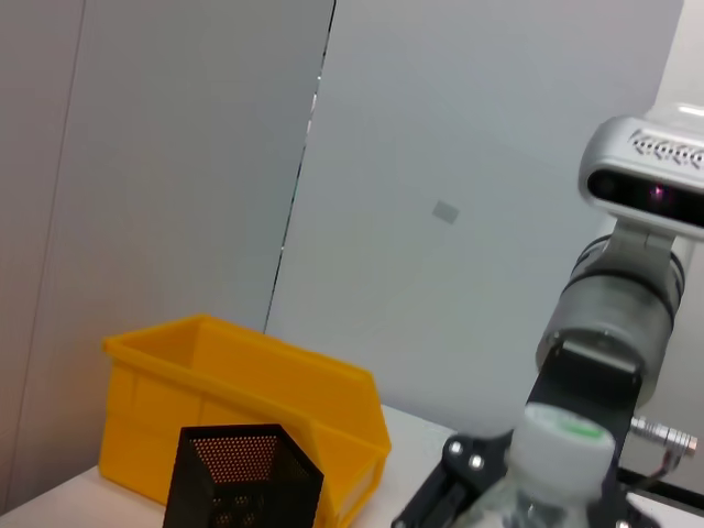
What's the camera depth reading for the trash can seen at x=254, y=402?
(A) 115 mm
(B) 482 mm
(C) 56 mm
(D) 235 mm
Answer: (B) 482 mm
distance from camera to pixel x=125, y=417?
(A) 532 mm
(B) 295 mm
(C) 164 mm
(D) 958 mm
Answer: (A) 532 mm
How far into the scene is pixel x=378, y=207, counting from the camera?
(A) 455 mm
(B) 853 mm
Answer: (B) 853 mm
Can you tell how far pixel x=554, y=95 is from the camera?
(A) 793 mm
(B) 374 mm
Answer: (A) 793 mm
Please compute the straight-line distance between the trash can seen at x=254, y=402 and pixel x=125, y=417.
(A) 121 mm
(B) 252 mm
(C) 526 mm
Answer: (A) 121 mm
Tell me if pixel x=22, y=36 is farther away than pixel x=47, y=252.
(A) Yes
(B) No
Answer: (B) No
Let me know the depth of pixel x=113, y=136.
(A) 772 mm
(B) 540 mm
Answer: (B) 540 mm
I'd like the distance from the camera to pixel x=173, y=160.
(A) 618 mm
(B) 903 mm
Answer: (A) 618 mm
